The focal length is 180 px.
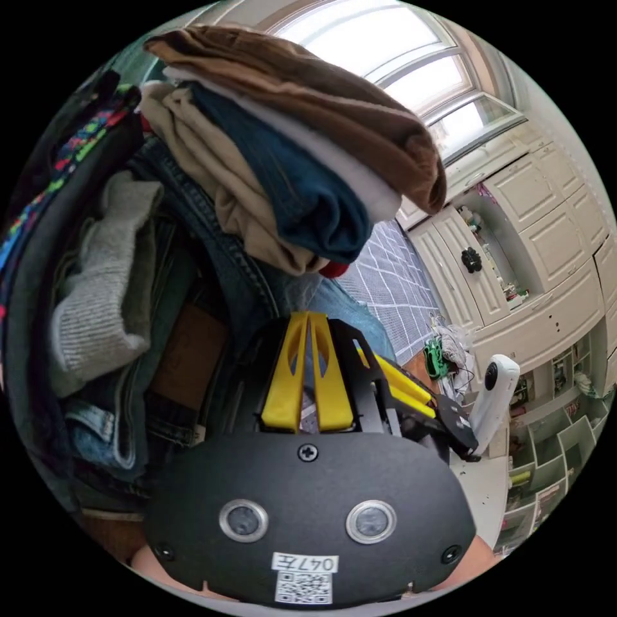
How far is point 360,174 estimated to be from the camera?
142 mm

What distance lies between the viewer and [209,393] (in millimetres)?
220

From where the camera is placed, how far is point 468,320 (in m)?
1.573

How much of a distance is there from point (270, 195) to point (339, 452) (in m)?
0.158

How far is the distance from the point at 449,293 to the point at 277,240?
2308mm

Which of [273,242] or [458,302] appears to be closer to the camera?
[273,242]

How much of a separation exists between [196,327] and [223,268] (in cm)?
10.1

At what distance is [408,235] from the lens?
2.074 meters

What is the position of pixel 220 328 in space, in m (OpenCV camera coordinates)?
(-0.137, 0.021, 0.257)

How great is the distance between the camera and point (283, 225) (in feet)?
0.377

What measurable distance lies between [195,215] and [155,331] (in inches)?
5.49

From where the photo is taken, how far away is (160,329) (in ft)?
0.533

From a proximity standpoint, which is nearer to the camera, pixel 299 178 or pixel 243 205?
pixel 299 178

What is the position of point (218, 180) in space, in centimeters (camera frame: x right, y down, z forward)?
(-9.5, -13.7, 14.1)

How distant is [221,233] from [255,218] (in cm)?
6.2

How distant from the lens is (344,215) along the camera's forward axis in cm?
12.7

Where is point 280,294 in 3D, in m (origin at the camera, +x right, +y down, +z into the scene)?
(-0.038, -0.025, 0.227)

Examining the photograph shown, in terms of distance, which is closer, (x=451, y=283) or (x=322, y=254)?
(x=322, y=254)

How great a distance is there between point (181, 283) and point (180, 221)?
3.50 inches

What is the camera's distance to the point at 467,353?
1.433 meters

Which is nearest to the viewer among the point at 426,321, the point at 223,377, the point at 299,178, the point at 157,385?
the point at 299,178

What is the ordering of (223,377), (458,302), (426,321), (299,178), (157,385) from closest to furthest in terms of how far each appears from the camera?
(299,178), (157,385), (223,377), (426,321), (458,302)

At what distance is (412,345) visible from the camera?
2.994 feet
